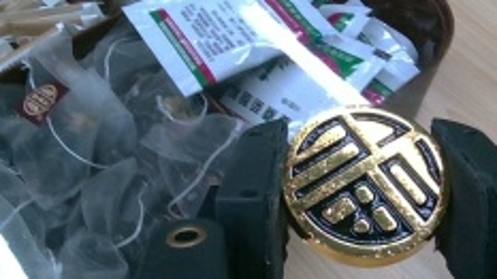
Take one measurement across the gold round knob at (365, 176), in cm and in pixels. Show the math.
Actual span ≈ 3.1 cm
Endpoints: (365, 109), (365, 265)
Apparent span = 265 - 109 = 156 px
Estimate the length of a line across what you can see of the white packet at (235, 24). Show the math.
Actual span ≈ 8.0 cm
Endpoints: (153, 46), (310, 6)
Apparent span = √((310 - 153)² + (46 - 6)²) = 162 px
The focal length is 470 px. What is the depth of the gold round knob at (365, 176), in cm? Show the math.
Depth = focal length · actual span / apparent span = 470 · 3.1 / 156 = 9.3 cm
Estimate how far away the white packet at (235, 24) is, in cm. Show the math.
Depth = focal length · actual span / apparent span = 470 · 8.0 / 162 = 23.2 cm
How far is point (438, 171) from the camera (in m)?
0.089
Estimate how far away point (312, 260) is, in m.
0.225
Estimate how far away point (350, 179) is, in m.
0.089
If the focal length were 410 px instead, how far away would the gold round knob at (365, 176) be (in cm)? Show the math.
Depth = focal length · actual span / apparent span = 410 · 3.1 / 156 = 8.1 cm
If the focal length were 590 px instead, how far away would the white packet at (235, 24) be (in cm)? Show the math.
Depth = focal length · actual span / apparent span = 590 · 8.0 / 162 = 29.1 cm
